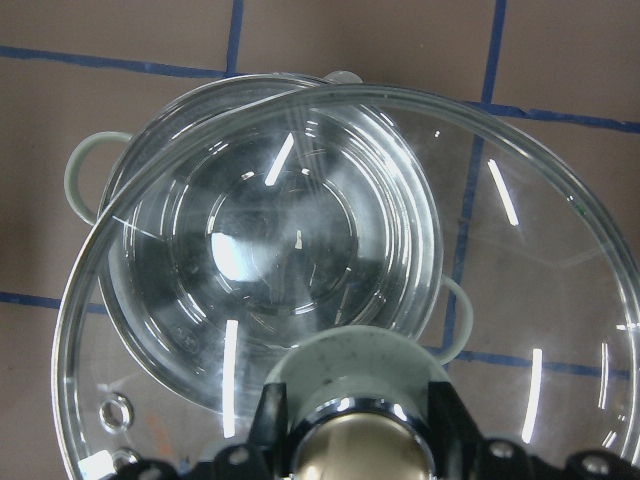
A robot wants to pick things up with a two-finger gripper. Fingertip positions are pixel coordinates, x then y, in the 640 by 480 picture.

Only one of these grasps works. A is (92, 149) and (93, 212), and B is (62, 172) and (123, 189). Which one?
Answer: B

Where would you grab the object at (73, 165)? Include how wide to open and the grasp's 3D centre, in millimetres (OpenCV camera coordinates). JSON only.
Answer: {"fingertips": [[93, 231], [118, 118]], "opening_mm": 89, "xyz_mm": [-165, -49, 355]}

